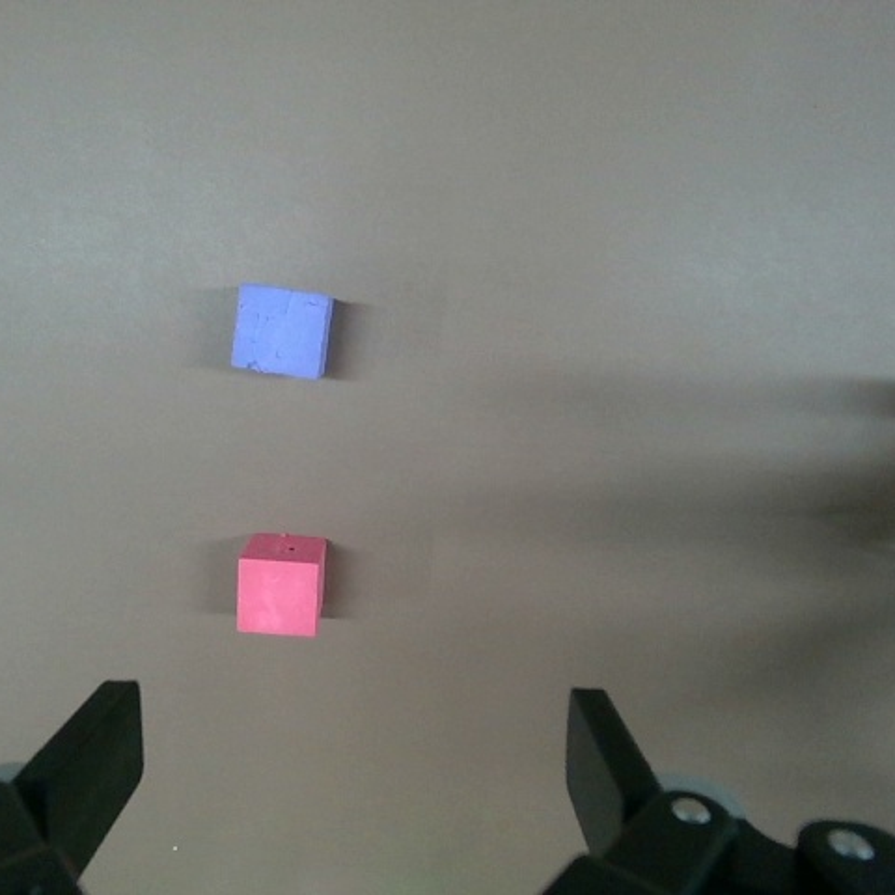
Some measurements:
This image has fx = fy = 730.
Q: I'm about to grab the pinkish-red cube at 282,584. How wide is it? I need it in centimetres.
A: 6.5
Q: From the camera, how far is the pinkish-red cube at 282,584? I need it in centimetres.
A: 54.1
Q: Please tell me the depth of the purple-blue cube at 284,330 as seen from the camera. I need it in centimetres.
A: 50.2
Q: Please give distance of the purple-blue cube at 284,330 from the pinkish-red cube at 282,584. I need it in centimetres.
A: 18.7
